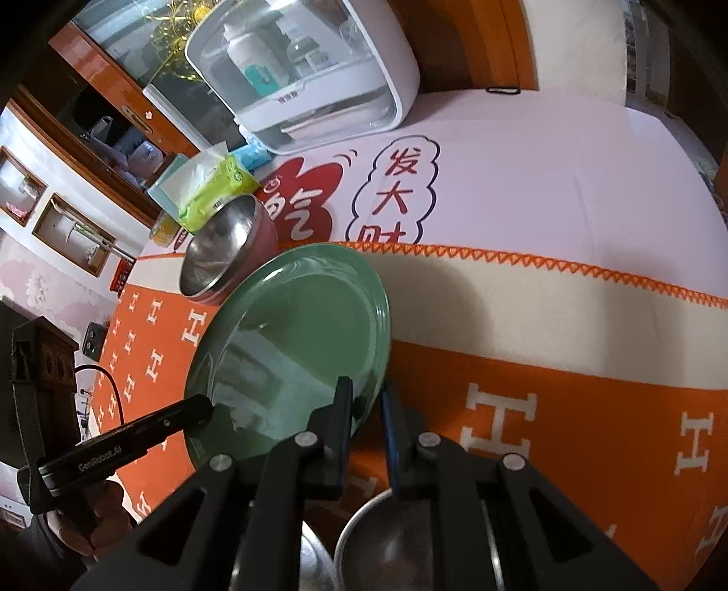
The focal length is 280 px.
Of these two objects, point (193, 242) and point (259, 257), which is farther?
point (193, 242)

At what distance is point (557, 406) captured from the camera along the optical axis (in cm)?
13.1

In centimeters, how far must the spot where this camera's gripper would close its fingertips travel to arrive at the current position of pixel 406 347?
6.5

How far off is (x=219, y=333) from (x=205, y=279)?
0.091 m

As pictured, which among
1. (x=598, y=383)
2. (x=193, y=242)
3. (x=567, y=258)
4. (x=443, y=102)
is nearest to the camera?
(x=598, y=383)

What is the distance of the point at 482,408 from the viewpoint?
0.151m

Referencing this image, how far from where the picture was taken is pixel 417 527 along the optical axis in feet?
0.365

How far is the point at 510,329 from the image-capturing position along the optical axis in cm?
16.2

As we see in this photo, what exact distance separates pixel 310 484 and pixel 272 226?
8.97 inches

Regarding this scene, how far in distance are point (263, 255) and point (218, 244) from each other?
85 millimetres

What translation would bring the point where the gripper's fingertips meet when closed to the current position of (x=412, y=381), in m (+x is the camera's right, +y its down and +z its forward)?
(0.030, 0.009, 0.047)

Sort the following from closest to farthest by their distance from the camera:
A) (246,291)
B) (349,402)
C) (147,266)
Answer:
1. (349,402)
2. (246,291)
3. (147,266)

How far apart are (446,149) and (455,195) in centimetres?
7.7

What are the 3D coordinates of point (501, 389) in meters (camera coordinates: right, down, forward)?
(0.083, 0.047, 0.151)

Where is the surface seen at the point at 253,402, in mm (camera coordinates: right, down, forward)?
(-73, 59, 166)

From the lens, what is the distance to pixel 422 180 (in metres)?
0.246

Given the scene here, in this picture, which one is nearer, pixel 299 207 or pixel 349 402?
pixel 349 402

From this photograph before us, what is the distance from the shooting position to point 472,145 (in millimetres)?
240

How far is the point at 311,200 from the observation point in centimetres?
30.2

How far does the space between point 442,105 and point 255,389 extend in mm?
400

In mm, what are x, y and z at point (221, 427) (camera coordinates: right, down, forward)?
(-99, 79, 161)

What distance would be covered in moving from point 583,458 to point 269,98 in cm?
46.3

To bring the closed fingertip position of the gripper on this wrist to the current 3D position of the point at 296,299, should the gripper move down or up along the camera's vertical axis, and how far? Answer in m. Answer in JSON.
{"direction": "up", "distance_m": 0.045}

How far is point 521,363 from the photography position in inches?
5.95

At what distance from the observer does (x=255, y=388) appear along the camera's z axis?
17.1cm

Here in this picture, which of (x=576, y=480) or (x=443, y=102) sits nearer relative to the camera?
(x=576, y=480)

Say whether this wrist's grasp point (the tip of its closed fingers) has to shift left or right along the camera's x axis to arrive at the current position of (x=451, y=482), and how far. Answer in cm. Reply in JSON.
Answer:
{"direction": "right", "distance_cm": 2.1}
